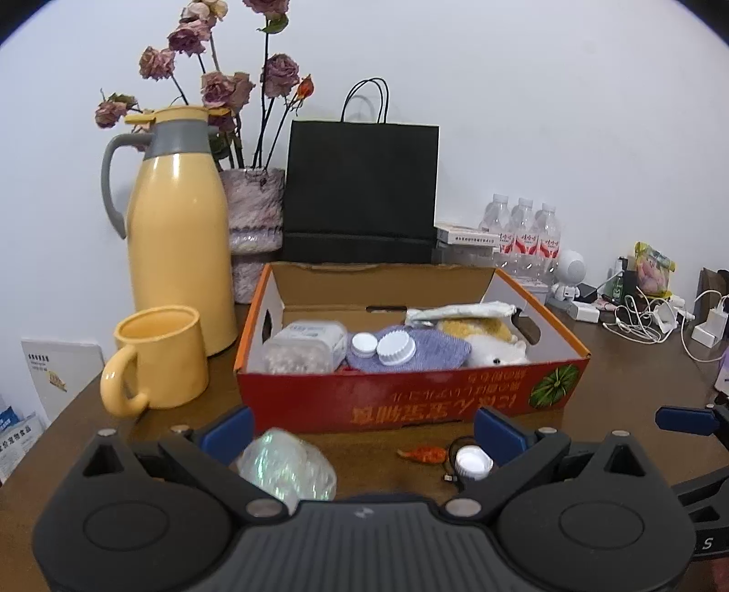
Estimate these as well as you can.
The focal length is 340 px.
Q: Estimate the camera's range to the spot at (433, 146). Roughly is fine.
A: 49 centimetres.
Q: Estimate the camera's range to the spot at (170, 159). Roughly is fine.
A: 30 centimetres.
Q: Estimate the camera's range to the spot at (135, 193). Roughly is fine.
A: 30 centimetres.
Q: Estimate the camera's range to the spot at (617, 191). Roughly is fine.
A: 64 centimetres.
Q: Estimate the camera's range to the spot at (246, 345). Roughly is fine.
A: 26 centimetres.
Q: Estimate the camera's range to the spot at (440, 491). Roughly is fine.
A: 22 centimetres.
